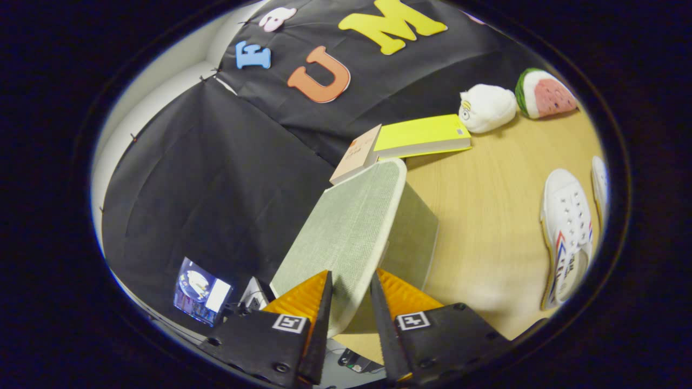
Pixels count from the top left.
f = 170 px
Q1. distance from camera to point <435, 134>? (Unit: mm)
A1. 398 mm

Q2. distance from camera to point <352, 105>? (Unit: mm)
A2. 724 mm

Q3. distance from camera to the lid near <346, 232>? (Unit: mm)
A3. 186 mm

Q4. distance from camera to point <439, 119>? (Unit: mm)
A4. 440 mm

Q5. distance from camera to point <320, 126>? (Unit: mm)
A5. 906 mm

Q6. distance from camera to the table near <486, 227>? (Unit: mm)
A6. 222 mm

